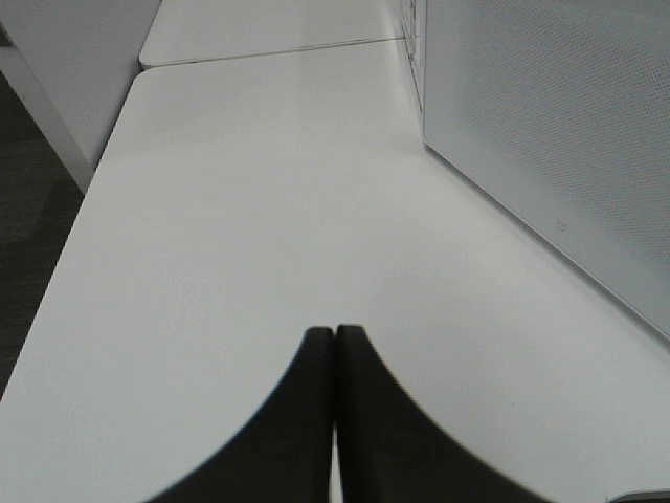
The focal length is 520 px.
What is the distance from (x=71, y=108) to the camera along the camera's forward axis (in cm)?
59.1

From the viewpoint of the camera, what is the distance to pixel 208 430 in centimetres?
37.8

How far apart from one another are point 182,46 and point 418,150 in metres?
0.437

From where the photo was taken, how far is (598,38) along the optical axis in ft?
1.029

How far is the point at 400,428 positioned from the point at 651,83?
298 millimetres

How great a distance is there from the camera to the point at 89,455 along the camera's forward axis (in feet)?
1.234

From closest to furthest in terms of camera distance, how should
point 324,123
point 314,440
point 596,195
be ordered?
point 314,440, point 596,195, point 324,123

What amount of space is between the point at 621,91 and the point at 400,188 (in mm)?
236

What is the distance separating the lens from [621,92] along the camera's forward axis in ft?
1.032

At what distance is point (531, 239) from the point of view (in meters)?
0.457

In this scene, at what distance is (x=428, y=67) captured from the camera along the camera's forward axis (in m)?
0.491

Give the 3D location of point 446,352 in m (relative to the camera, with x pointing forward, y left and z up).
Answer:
(0.395, -0.087, -0.094)

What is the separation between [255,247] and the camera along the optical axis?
0.492 metres

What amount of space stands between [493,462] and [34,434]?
0.334 meters

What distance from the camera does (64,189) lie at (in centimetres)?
182.2

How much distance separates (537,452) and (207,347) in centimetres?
25.5

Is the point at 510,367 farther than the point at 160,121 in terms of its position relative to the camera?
No

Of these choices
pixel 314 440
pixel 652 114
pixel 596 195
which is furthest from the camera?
pixel 596 195

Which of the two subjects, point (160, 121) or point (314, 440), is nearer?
point (314, 440)

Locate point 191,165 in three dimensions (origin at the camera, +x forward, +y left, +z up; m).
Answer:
(0.590, 0.162, 0.073)

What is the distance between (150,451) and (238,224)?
8.66 inches

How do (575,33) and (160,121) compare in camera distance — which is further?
(160,121)

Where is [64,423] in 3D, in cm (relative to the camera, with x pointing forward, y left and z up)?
(39.5, 20.3, -14.8)
